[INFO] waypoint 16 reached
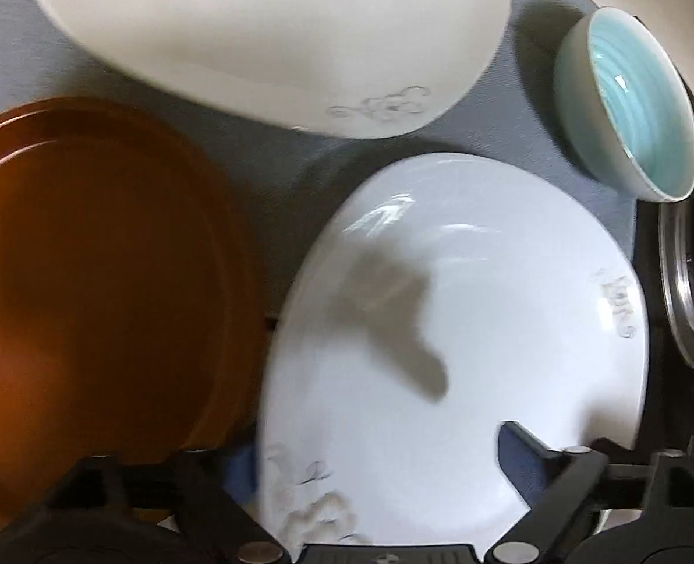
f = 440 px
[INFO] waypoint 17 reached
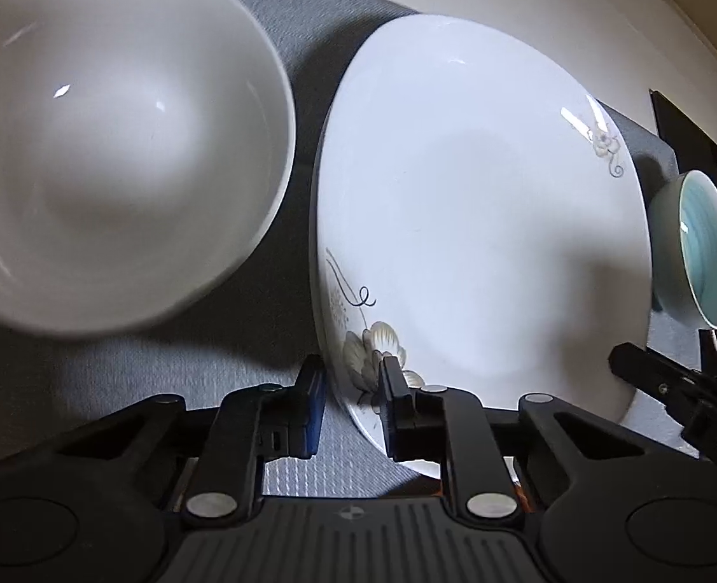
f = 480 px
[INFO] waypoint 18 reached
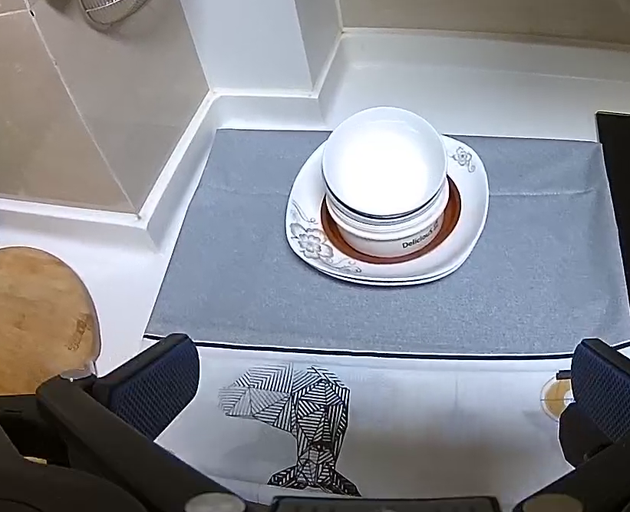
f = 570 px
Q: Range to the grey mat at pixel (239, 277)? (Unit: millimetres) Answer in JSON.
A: {"result_mm": 617}
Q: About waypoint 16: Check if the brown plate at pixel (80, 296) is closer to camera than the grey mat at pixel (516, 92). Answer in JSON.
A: {"result": true}
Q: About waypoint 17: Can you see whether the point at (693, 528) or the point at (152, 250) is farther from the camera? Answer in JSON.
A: {"result": "point at (152, 250)"}
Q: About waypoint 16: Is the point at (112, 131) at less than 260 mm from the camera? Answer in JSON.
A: {"result": true}
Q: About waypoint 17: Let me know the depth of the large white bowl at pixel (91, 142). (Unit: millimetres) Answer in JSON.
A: {"result_mm": 145}
